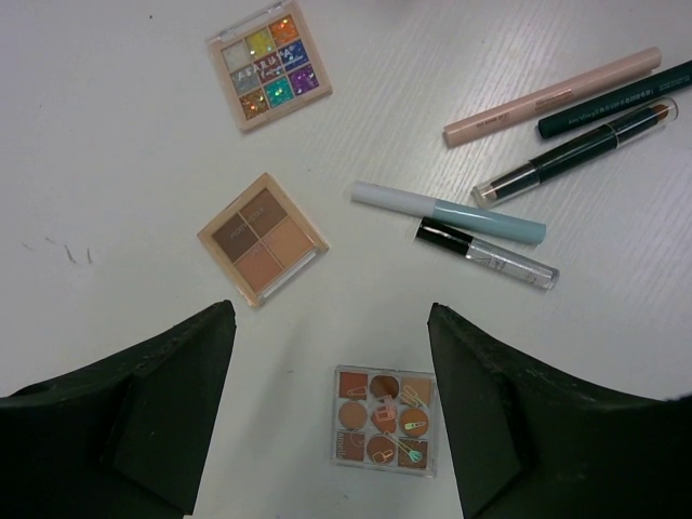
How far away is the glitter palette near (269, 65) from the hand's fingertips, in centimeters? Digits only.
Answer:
21.7
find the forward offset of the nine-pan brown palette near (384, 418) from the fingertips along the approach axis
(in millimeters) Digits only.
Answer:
18
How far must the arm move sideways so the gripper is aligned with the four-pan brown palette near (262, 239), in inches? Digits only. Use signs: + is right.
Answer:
-2.1
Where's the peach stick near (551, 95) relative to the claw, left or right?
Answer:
right
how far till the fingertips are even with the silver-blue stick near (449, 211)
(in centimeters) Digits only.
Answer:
11.2
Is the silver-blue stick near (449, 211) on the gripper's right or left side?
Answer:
right
